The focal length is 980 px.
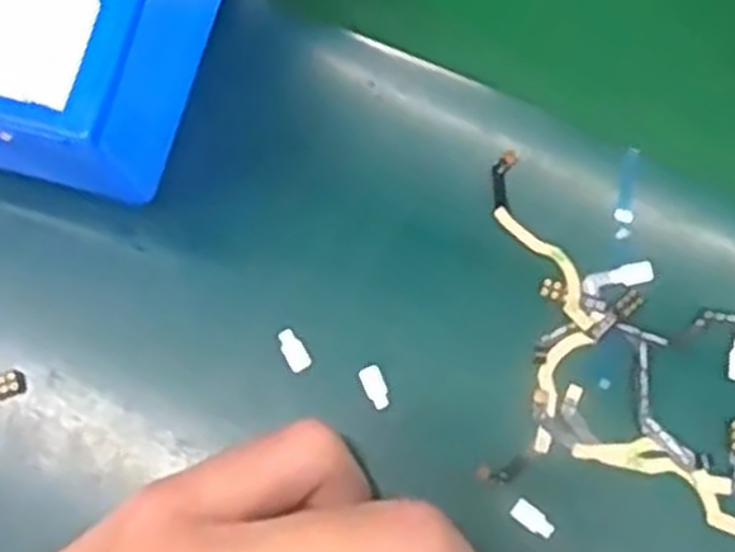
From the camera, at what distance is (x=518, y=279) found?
0.821 ft

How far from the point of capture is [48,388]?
24.9 centimetres

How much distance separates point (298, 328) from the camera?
0.251 metres

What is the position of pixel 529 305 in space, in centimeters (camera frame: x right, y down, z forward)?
(4.1, 0.7, 24.9)

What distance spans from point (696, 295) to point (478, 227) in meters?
0.058

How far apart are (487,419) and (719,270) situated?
0.071 meters

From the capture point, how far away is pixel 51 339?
25.2cm

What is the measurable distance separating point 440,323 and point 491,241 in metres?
0.025

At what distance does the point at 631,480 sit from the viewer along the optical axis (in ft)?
0.785

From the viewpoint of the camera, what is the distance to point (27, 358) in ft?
0.822

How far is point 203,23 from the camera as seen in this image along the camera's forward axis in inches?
10.25

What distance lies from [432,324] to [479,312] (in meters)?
0.012

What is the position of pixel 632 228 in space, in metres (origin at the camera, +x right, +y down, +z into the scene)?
(0.069, -0.012, 0.253)

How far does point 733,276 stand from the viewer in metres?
0.249

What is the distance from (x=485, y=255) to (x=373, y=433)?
0.054 meters

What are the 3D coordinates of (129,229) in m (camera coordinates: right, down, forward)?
(-0.062, -0.012, 0.256)

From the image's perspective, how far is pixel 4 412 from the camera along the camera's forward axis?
0.248 m

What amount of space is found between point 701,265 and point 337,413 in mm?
99
